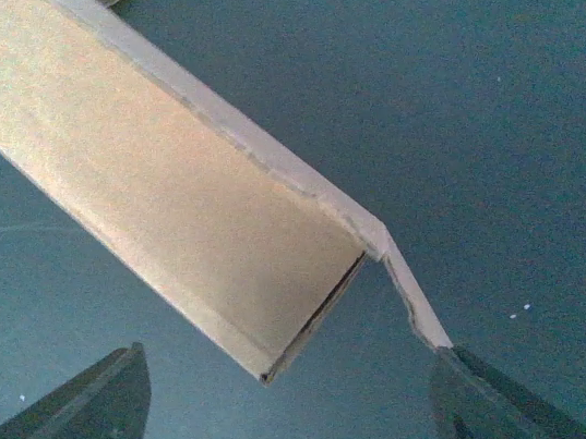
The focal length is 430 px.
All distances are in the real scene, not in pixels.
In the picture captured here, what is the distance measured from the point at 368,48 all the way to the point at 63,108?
29.4cm

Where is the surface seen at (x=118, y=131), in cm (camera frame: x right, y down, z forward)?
(-6.1, -3.1, 14.6)

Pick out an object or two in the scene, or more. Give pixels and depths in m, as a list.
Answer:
- box (206, 208): 0.143 m

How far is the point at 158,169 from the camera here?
145 millimetres

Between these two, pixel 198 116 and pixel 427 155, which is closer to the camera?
pixel 198 116

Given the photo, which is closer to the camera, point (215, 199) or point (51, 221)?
point (215, 199)

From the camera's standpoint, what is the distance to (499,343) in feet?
1.065

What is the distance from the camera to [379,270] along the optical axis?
0.330m

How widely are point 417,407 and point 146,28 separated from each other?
1.231 feet

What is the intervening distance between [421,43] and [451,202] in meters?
0.148

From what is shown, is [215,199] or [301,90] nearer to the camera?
[215,199]

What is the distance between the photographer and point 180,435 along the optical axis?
0.292 metres

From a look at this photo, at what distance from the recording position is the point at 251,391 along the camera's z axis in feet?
0.991

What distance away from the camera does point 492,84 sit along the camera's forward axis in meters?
0.379

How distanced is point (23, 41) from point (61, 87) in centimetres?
2.4

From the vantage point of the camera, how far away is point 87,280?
0.311 meters

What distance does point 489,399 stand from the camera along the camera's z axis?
6.8 cm

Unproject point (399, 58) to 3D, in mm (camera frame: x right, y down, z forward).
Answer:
(94, -142, 377)
